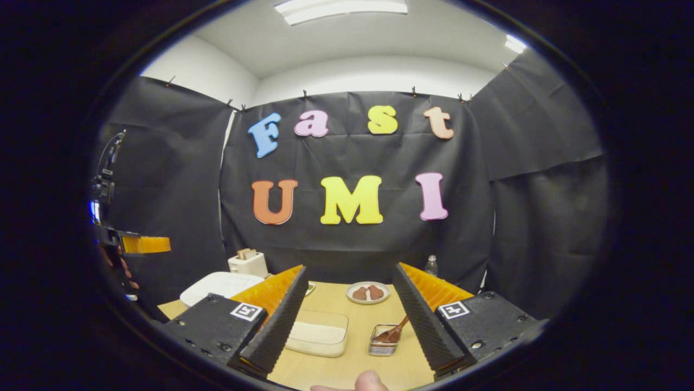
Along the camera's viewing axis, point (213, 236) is 80 cm out.
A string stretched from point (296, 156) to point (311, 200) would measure 33 cm.
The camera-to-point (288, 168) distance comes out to 100 cm.
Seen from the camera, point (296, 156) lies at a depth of 101 cm.
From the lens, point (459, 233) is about 87 cm away.
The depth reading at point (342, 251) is 93 cm.
